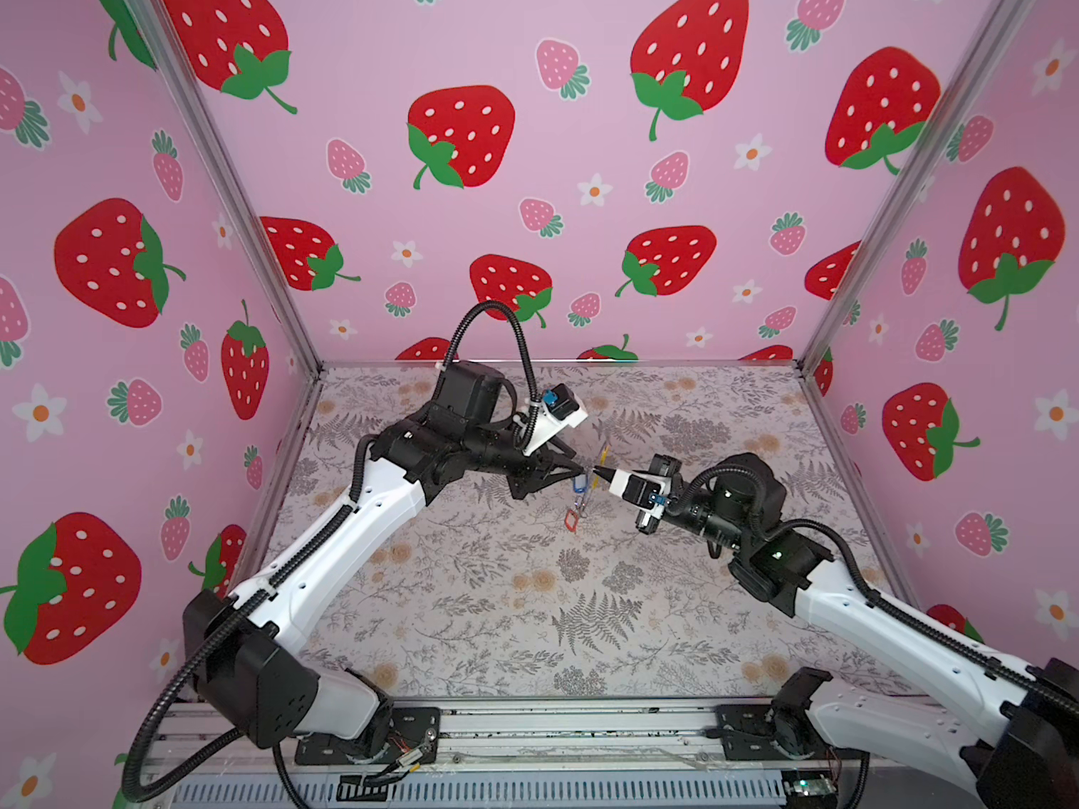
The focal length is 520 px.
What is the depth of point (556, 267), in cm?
108.2
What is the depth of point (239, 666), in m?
0.399
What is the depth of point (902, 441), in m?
0.961
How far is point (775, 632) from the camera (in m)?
0.855
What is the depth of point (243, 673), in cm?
40.1
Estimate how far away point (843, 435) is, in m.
1.157
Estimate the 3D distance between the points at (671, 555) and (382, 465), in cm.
61.3
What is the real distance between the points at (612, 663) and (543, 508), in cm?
29.9
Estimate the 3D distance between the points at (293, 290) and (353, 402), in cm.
26.8
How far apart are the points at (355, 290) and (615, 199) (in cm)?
57.3
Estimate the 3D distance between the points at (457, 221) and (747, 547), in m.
0.775
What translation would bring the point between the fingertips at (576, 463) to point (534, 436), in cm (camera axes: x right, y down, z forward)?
-5.8, -4.1, -11.0
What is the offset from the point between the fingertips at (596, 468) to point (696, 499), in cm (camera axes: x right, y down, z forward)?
11.2, 3.0, -7.9
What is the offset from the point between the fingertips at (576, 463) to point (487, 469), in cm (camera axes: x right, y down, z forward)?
-11.5, 0.0, -8.4
